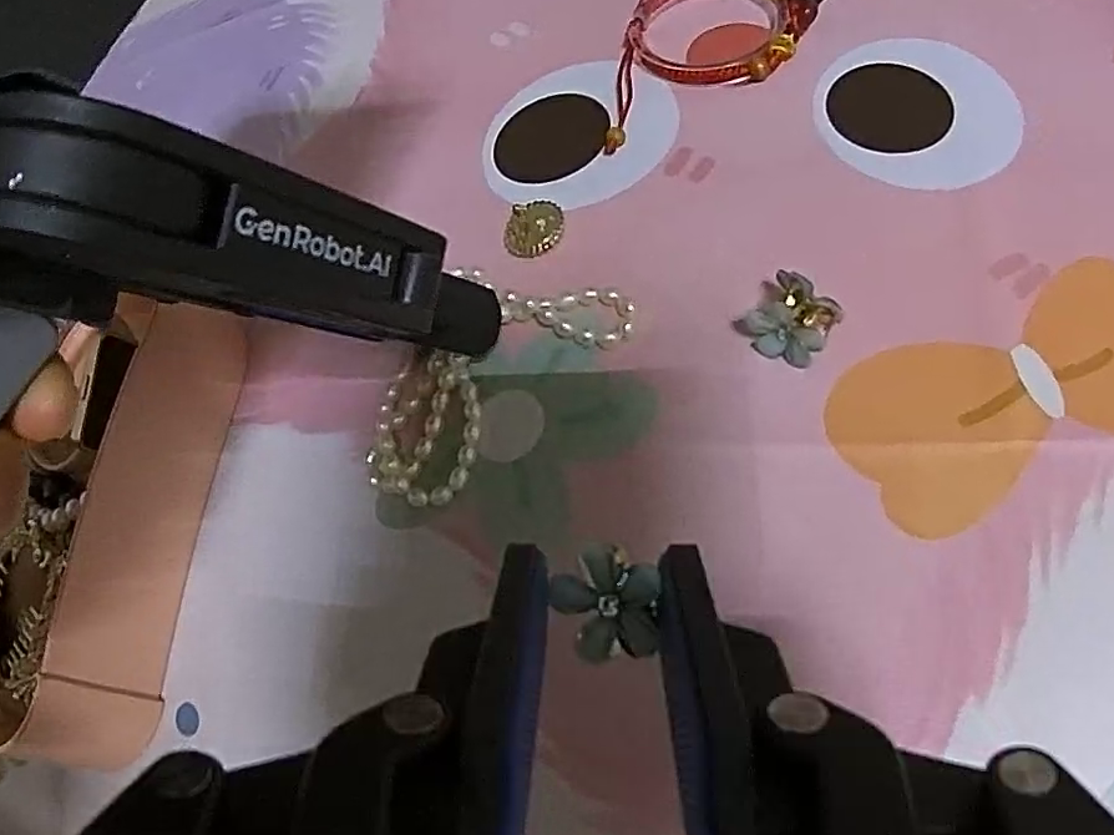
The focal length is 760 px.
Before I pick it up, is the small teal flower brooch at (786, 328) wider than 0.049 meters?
No.
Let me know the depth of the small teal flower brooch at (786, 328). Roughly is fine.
20 centimeters.
